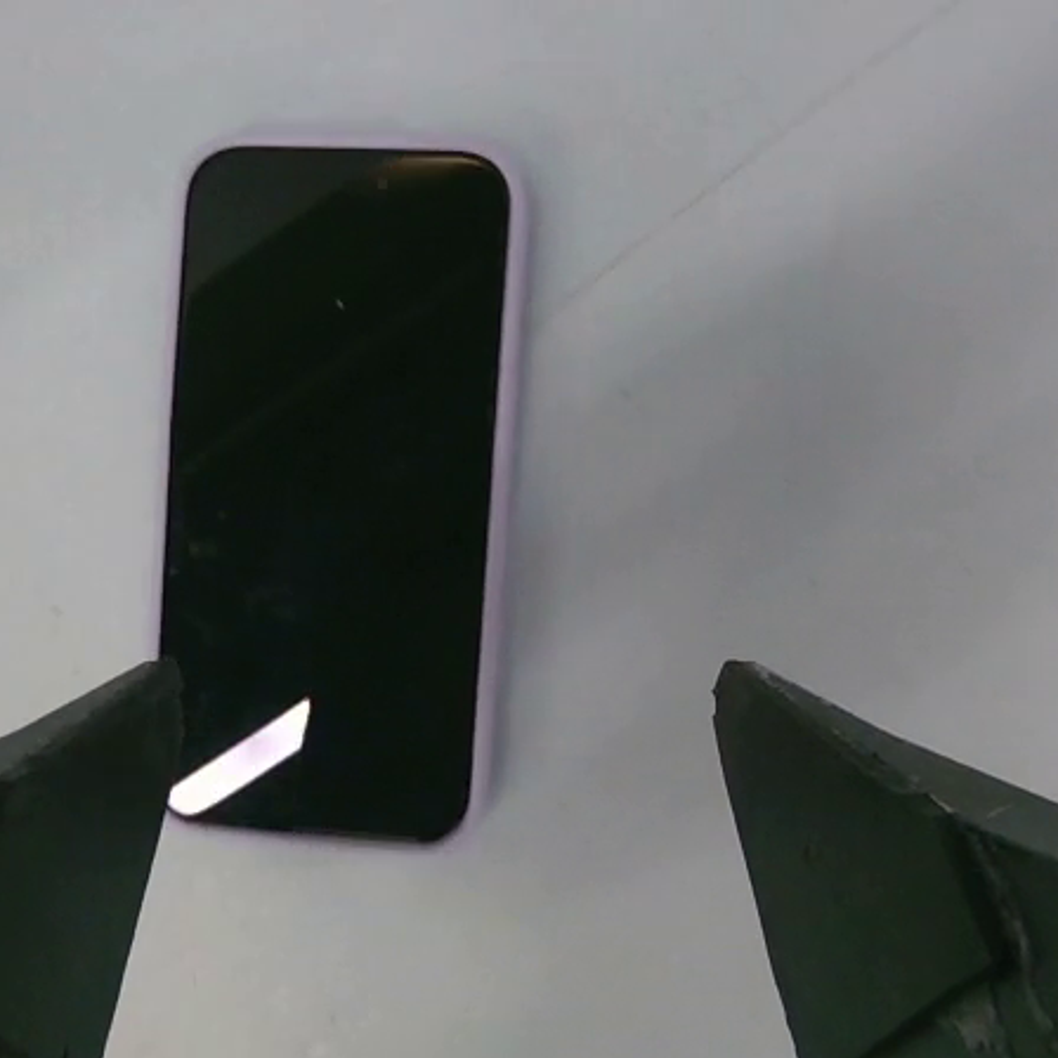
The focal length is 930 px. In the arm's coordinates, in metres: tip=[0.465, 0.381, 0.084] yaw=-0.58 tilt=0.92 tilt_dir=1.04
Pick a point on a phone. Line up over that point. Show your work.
Phone: at (353, 272)
Going straight down, the gripper lands at: (468, 657)
Error right in the picture ~ -0.024 m
Error up in the picture ~ 0.085 m
Picture right, in the arm's axes = (cos(yaw), sin(yaw)) = (cos(-0.58), sin(-0.58)) = (0.836, -0.548)
Picture up, in the arm's axes = (-sin(yaw), cos(yaw)) = (0.548, 0.836)
Move = error right * picture right + error up * picture up = -0.024 * (0.836, -0.548) + 0.085 * (0.548, 0.836) = (0.027, 0.084) m
Goal = tip + move = (0.465, 0.381) + (0.027, 0.084) = (0.492, 0.465) m
Distance to move = sqrt(0.027**2 + 0.084**2) = 0.088 m
Lined up to begin with (within 0.02 m)? 0.088 >= 0.02, so no
